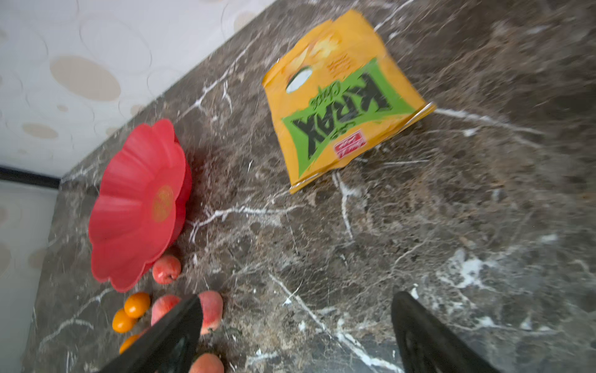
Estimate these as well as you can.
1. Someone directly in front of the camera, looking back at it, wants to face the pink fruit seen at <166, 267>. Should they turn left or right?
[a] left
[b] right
b
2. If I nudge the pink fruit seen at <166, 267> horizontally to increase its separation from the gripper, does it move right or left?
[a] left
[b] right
a
